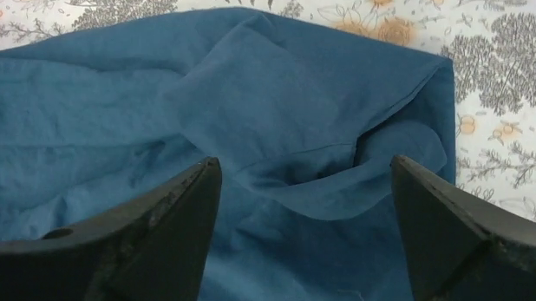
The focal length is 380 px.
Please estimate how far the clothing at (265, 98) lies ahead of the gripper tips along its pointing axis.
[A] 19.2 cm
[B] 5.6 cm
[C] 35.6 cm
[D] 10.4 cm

[D] 10.4 cm

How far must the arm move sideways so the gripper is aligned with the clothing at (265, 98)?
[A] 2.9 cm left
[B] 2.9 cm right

[A] 2.9 cm left

